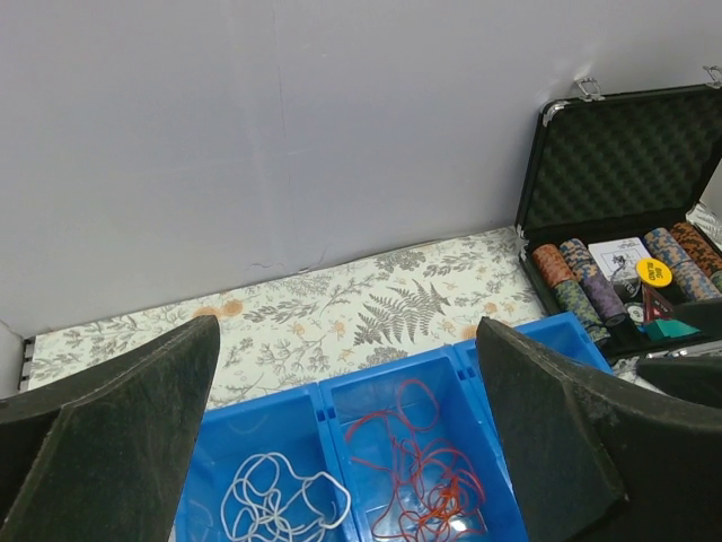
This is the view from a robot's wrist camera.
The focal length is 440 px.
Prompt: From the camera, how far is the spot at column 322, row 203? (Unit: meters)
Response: I'd estimate 0.586 meters.

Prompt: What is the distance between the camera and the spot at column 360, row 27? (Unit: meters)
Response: I'd say 0.426 meters.

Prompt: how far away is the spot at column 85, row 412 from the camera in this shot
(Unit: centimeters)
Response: That's 7.5 centimeters.

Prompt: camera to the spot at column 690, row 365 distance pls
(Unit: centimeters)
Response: Somewhere near 25.5 centimeters.

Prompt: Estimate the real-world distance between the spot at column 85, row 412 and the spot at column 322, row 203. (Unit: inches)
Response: About 20.6 inches, straight-line.

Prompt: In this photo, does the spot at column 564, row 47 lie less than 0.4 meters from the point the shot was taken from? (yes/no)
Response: no

